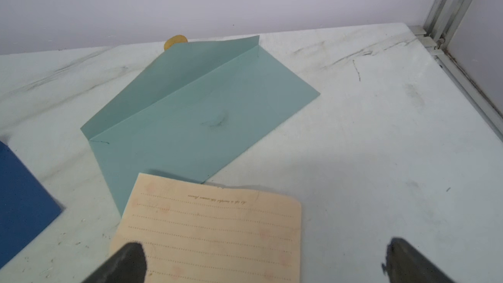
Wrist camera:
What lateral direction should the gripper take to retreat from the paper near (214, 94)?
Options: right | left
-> right
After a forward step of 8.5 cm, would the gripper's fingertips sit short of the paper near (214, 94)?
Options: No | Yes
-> Yes
